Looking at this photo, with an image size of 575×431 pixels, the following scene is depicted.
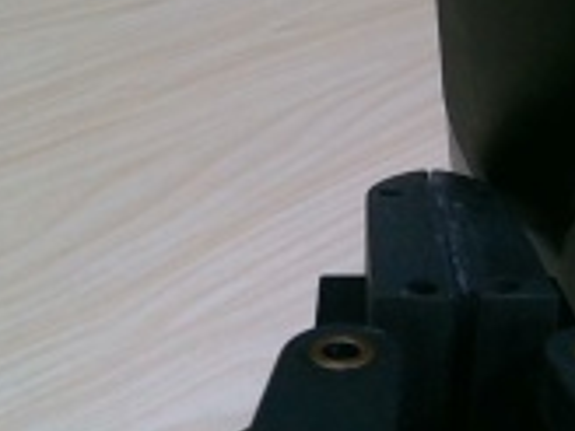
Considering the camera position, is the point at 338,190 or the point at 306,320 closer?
the point at 306,320

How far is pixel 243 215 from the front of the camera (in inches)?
12.03

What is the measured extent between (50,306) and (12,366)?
0.025 m

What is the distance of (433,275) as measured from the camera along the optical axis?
0.088 m

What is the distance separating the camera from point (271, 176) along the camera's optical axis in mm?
321

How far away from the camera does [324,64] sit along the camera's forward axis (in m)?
0.375

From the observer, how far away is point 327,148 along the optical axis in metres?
0.332

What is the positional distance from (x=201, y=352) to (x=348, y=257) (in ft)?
0.218

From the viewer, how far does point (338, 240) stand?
29.6cm

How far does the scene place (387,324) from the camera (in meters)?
0.083

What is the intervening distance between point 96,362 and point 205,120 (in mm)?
128

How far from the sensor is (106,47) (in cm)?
38.5

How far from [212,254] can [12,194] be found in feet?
0.282

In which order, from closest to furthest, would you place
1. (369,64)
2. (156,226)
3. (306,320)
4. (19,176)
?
(306,320), (156,226), (19,176), (369,64)

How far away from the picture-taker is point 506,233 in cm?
9.6

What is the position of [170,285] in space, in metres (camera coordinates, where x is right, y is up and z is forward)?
(-0.042, -0.026, 0.282)

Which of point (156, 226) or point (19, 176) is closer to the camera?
point (156, 226)

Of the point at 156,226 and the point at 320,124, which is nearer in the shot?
the point at 156,226

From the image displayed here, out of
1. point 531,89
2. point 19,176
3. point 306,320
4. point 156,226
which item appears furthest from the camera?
point 19,176

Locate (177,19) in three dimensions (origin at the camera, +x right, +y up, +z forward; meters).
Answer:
(-0.055, 0.100, 0.402)

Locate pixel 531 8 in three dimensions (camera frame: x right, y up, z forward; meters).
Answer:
(0.029, 0.024, 0.088)

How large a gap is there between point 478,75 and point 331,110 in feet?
0.798

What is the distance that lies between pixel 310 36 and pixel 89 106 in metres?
0.114
